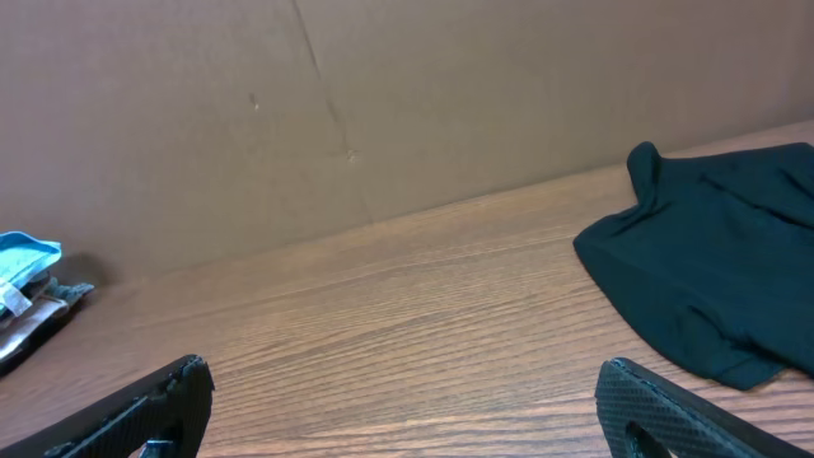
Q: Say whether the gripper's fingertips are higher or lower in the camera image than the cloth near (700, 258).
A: Lower.
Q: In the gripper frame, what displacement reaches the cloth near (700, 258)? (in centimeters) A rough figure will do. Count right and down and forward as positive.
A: (26, 10, 24)
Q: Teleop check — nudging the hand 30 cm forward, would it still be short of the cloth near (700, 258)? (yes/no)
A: No.
